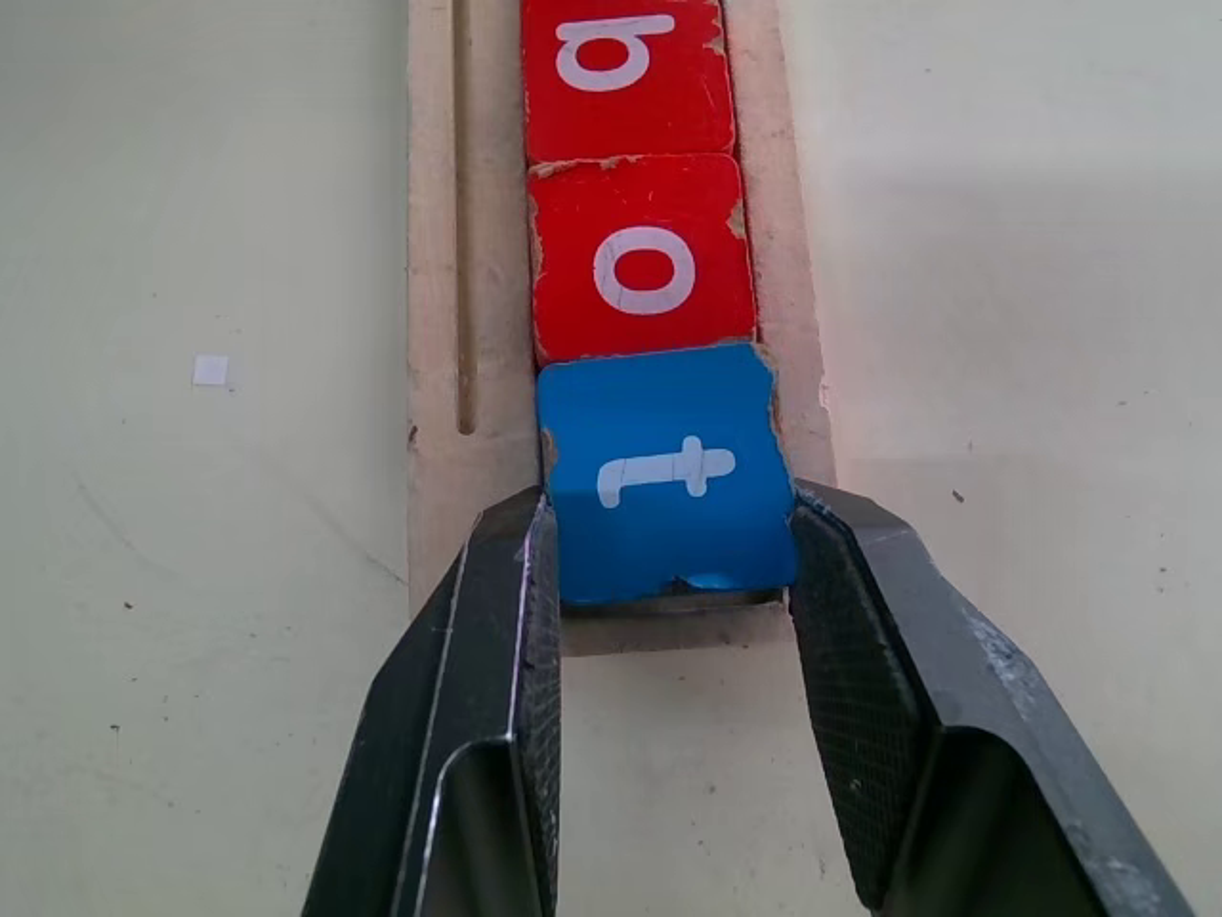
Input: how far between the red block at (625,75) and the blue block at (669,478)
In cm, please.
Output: 6.2 centimeters
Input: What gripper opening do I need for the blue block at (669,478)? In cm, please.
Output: 2.9 centimeters
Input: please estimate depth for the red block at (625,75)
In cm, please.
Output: 11.1 centimeters
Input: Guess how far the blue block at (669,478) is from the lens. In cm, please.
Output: 9.3 centimeters
